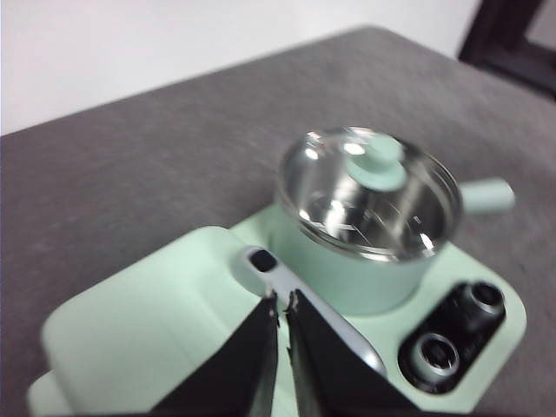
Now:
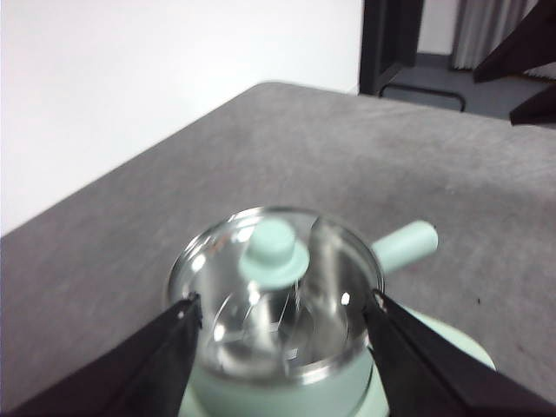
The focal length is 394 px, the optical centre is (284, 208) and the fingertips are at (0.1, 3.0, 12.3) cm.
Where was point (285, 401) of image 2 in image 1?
[350, 268]
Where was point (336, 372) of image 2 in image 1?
[397, 261]
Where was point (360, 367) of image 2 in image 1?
[415, 272]
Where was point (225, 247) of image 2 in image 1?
[331, 151]
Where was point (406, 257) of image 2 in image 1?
[481, 205]
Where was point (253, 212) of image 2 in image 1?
[364, 130]
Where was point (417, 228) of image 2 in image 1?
[497, 183]
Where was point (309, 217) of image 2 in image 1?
[406, 149]
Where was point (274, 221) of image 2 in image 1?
[386, 137]
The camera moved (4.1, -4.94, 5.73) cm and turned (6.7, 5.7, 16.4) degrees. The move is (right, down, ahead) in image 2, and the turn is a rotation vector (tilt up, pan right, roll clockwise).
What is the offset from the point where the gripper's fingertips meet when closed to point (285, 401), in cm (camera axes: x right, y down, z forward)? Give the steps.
Same point in image 1: (350, 268)
Lens distortion: small
Without the rotation = (350, 268) rotated by (-6.7, -5.7, -16.4) degrees = (333, 299)
Shift in y = 299 - 401 = -102 px
Pixels from centre = 299 - 208 = 91 px
Depth = (focal length · move down - pixels from centre · move ahead) / shift = (394 · (-4.94) - 91 · 5.73) / (-102) = (-1946.36 - 521.43) / (-102) = -2467.79 / (-102) = 24.2 cm
Right of the camera = (x - centre x) · depth / focal length = (285 - 284) · 24.2 / 394 = 0.1 cm
Down from the camera = (y - centre y) · depth / focal length = (401 - 208) · 24.2 / 394 = 11.9 cm
Offset = (right, down, depth) - fingertips = (0.1, 11.9, 24.2) - (0.1, 3.0, 12.3) = (0.0, 8.9, 11.9) cm
If I closed now, would that point be between the fingertips? no
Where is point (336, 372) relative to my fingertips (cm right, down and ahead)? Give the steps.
Same point in image 1: (397, 261)
Lens distortion: small
Without the rotation = (397, 261) rotated by (-6.7, -5.7, -16.4) degrees = (374, 278)
Shift in y = 278 - 372 = -94 px
Pixels from centre = 278 - 208 = 70 px
Depth = (focal length · move down - pixels from centre · move ahead) / shift = (394 · (-4.94) - 70 · 5.73) / (-94) = (-1946.36 - 401.1) / (-94) = -2347.46 / (-94) = 25.0 cm
Right of the camera = (x - centre x) · depth / focal length = (336 - 284) · 25.0 / 394 = 3.3 cm
Down from the camera = (y - centre y) · depth / focal length = (372 - 208) · 25.0 / 394 = 10.4 cm
Offset = (right, down, depth) - fingertips = (3.3, 10.4, 25.0) - (0.1, 3.0, 12.3) = (3.2, 7.4, 12.7) cm
If I closed now, would that point be between the fingertips? no
